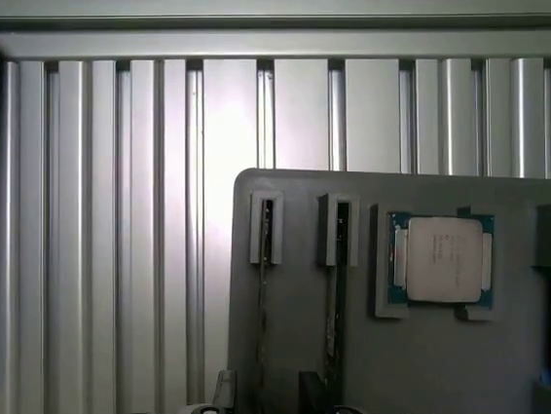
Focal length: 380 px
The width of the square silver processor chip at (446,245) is 0.038 m.
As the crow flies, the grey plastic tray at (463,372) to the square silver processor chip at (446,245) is 0.071 m.
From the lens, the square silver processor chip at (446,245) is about 0.189 m away.
